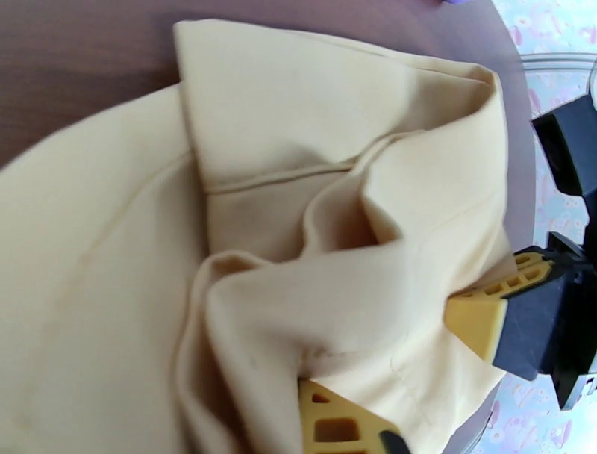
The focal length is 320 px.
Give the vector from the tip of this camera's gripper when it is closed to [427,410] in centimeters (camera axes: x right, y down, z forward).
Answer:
(6.4, 3.4, 2.8)

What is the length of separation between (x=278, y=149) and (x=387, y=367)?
0.290ft

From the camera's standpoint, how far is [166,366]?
7.3 cm

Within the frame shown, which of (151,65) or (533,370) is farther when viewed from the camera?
(533,370)

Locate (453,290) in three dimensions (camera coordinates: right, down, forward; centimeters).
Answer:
(7.7, 2.5, 12.9)

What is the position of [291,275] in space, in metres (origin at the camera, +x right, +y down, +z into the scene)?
(0.001, 0.010, 0.078)

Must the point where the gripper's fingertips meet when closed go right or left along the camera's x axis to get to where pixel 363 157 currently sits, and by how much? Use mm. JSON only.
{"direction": "right", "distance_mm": 24}

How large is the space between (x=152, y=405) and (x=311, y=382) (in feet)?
0.149

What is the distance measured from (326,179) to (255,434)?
0.247 ft

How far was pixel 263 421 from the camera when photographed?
0.065 metres

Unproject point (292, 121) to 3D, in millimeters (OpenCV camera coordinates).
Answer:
(2, -34, 91)

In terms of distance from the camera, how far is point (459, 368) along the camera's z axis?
127mm

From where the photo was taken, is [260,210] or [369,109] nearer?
[260,210]

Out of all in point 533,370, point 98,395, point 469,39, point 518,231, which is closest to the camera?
point 98,395

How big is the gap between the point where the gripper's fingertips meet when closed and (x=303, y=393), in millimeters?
13

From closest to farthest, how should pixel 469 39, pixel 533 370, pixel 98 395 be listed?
1. pixel 98 395
2. pixel 533 370
3. pixel 469 39

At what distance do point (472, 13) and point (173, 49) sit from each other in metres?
0.309

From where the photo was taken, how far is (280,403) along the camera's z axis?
67 mm

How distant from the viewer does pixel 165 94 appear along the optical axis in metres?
0.070

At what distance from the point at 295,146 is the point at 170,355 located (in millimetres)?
69

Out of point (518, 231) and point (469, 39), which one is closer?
point (469, 39)

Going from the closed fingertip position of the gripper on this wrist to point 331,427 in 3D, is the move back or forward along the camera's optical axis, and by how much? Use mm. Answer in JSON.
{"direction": "back", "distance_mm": 23}

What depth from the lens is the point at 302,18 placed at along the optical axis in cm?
9.1

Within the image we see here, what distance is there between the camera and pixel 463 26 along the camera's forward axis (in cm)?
18.2

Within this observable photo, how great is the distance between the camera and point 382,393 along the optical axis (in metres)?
0.108

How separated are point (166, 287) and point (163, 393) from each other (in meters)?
0.029

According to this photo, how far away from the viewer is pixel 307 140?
0.094 metres
